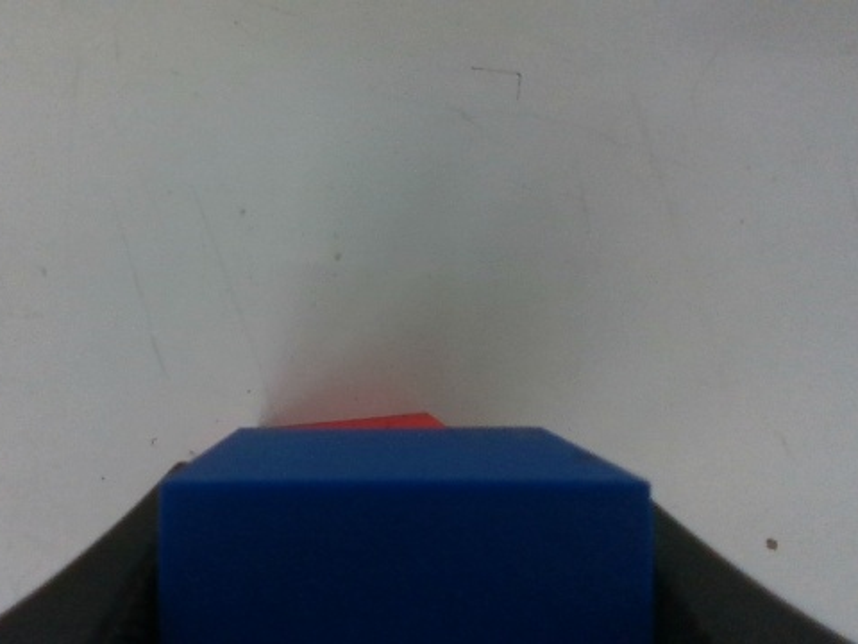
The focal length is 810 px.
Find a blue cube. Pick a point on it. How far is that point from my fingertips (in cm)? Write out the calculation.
Where the fingertips would meet: at (383, 544), depth ≈ 11.9 cm
Blue cube: at (406, 535), depth ≈ 8.9 cm
Forward = object depth - fingertip depth = 8.9 - 11.9 = -3.0 cm
Right of the fingertips ≈ 0.1 cm
Down from the fingertips ≈ -0.9 cm
Straight-line distance = √(forward² + right² + down²) = √((-3.0)² + 0.1² + (-0.9)²) = 3.1 cm
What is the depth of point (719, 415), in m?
0.235
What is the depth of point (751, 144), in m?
0.241
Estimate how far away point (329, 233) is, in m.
0.230
